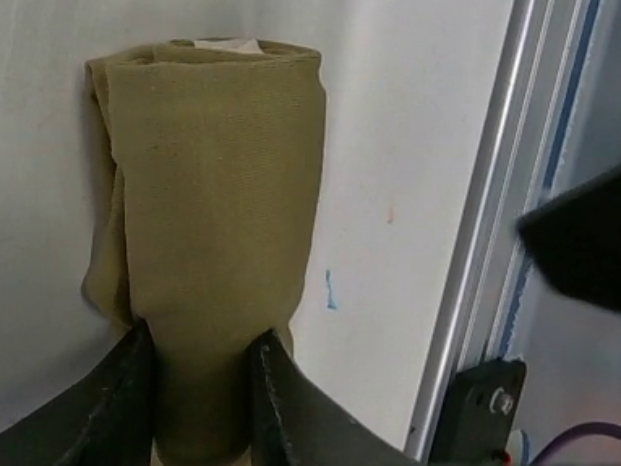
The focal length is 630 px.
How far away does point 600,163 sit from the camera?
1.195ft

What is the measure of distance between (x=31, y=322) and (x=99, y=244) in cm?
2.1

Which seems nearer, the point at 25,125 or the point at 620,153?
the point at 25,125

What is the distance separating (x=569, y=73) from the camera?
300 mm

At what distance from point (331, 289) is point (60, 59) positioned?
0.388 feet

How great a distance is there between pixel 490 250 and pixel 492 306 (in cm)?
3.1

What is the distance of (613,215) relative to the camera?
96 mm

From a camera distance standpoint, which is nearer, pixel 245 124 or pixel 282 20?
pixel 245 124

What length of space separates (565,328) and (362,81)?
0.273 m

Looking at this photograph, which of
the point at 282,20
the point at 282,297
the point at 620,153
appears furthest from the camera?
the point at 620,153

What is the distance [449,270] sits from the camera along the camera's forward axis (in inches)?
10.68

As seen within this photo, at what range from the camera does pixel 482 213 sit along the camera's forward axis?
27.2 cm

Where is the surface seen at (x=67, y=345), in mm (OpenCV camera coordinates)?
(-53, 24, 132)

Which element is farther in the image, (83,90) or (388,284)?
(388,284)

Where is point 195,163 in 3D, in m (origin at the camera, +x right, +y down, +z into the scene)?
(-0.021, -0.013, 0.113)

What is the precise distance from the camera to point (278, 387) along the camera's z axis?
102mm

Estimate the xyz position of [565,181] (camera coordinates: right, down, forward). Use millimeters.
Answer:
(126, -26, 330)

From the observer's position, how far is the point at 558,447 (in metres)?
0.464

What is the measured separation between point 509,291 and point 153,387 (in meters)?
0.229

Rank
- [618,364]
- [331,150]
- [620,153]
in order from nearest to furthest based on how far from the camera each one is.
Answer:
[331,150], [620,153], [618,364]

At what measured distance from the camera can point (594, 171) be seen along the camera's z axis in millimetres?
361

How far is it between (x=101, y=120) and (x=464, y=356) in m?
0.221

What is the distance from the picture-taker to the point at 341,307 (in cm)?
21.4
